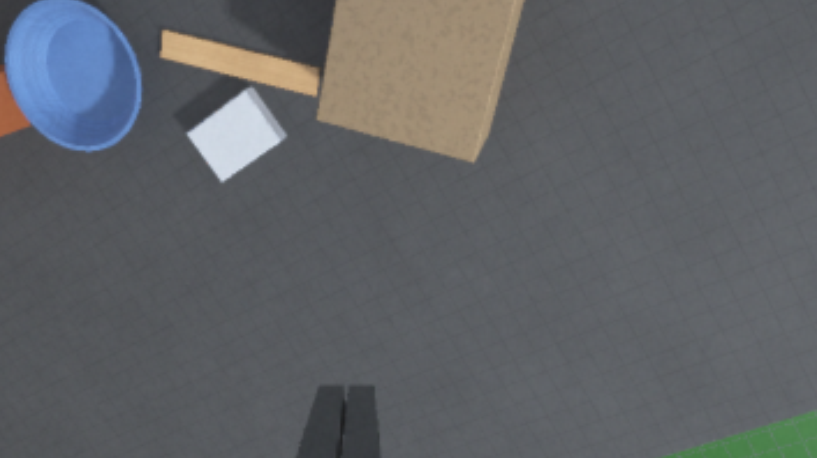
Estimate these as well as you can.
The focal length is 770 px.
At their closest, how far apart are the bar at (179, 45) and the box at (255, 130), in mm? 5
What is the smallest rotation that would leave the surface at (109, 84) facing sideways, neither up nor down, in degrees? 90
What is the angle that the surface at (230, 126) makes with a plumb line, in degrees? 90
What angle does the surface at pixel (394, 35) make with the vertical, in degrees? 90
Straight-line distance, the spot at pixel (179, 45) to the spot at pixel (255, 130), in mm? 76
